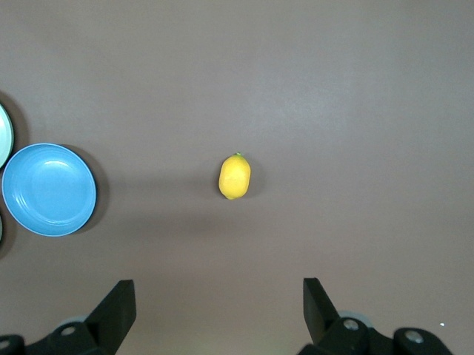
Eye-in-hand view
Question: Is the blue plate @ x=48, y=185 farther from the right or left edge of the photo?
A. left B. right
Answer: B

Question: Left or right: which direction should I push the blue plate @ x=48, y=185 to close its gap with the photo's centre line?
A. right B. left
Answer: A

